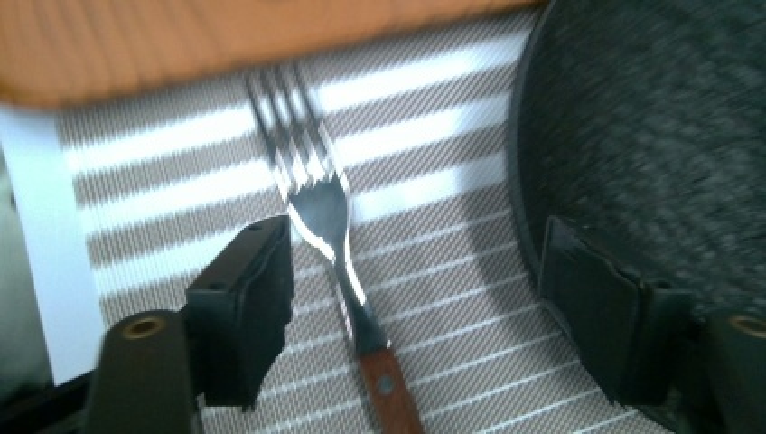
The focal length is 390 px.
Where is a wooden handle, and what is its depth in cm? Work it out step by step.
Position in the image: (378, 364)
Opposite edges: (372, 401), (406, 388)
Span in pixels = sqrt((406 - 372)**2 + (401 - 388)**2) = 36 px
Real span ~ 1.2 cm
Depth = focal length * real span / span in pixels = 390 * 1.2 / 36 = 13.0 cm
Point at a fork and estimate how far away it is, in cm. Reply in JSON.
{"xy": [311, 183], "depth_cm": 14.9}
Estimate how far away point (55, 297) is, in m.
0.140
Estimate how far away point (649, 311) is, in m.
0.064
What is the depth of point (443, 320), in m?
0.149
